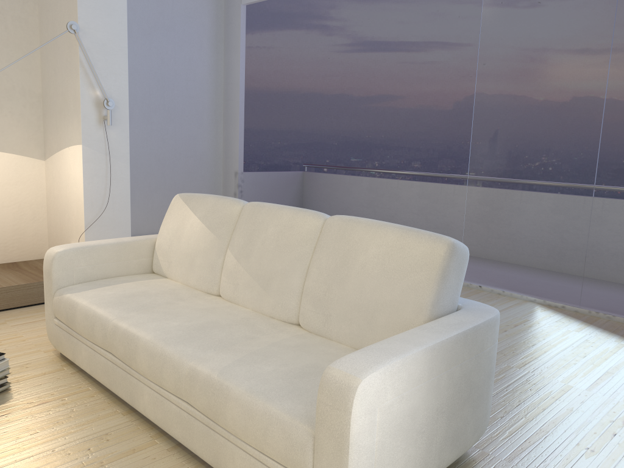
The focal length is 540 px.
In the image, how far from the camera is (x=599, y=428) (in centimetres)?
231

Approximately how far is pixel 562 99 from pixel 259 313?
2.90 meters

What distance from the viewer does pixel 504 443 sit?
7.08 feet

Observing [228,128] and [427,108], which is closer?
[228,128]

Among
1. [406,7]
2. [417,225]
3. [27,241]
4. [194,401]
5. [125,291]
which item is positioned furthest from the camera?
[406,7]

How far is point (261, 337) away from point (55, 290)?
1.31 m

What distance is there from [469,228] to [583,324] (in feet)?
3.99

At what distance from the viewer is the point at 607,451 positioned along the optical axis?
2128mm

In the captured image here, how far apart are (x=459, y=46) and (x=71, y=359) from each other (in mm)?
8643

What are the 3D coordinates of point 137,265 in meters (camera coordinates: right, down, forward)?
(-1.01, 0.18, 3.12)

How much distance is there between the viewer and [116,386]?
2.36 meters

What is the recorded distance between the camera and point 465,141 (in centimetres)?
968

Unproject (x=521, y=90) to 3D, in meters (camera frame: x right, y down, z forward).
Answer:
(1.62, -1.11, 4.16)

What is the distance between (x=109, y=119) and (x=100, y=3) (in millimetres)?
777

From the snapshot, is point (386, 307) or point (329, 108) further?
point (329, 108)

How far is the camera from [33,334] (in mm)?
3135

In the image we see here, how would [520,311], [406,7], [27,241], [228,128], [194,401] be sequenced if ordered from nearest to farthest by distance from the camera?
[194,401]
[520,311]
[27,241]
[228,128]
[406,7]

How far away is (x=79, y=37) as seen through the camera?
355 centimetres

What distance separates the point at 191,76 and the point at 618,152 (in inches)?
182

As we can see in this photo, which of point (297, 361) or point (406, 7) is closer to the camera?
point (297, 361)

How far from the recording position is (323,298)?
220 cm

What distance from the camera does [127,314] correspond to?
7.91 ft

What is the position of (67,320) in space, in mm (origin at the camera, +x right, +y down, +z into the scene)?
(-1206, 428, 2664)
